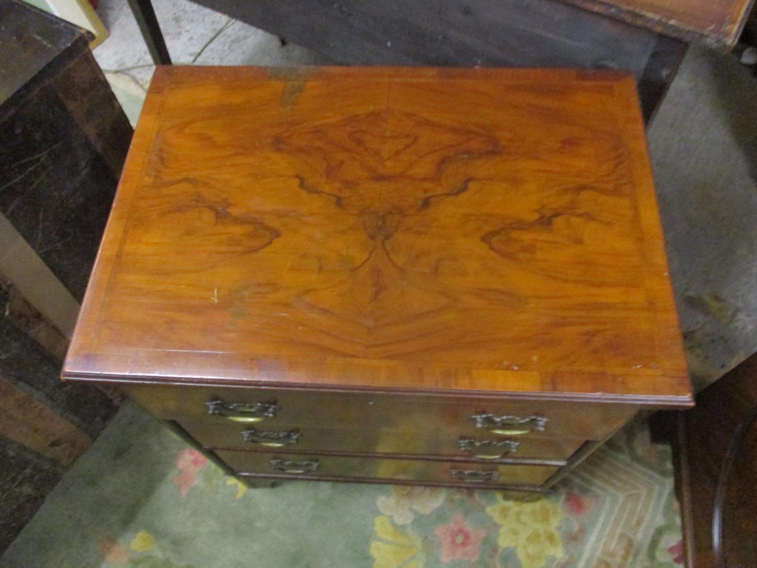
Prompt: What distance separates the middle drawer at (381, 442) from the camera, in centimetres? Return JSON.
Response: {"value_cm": 110.1}

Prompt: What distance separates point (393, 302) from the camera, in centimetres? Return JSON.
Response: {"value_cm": 91.5}

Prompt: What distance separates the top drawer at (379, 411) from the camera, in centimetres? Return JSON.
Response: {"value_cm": 97.2}

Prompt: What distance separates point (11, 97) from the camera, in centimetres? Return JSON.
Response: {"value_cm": 105.9}

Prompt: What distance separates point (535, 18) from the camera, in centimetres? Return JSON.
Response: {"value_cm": 114.8}

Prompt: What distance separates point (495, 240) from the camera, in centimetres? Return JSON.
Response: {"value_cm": 95.5}

